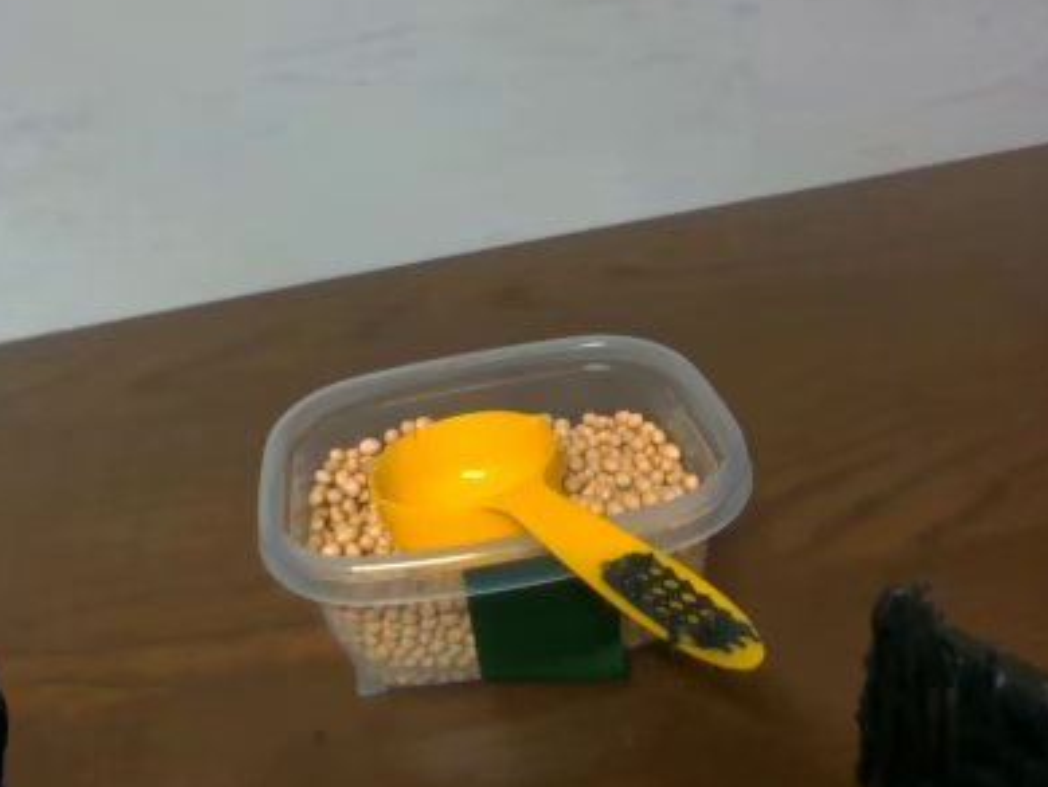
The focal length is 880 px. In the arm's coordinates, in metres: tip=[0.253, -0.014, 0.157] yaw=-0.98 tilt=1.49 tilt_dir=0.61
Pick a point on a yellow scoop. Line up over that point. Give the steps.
Yellow scoop: pixel (538, 522)
Going straight down, the gripper lands: below the picture
Error right in the picture ~ 0.022 m
Error up in the picture ~ 0.136 m
Picture right, in the arm's axes = (cos(yaw), sin(yaw)) = (cos(-0.98), sin(-0.98)) = (0.557, -0.830)
Picture up, in the arm's axes = (-sin(yaw), cos(yaw)) = (0.830, 0.557)
Move = error right * picture right + error up * picture up = 0.022 * (0.557, -0.830) + 0.136 * (0.830, 0.557) = (0.125, 0.057) m
Target = tip + move = (0.253, -0.014) + (0.125, 0.057) = (0.378, 0.043) m
Length of the move = sqrt(0.125**2 + 0.057**2) = 0.137 m
Lined up before moving (within 0.02 m)? 0.137 >= 0.02, so no
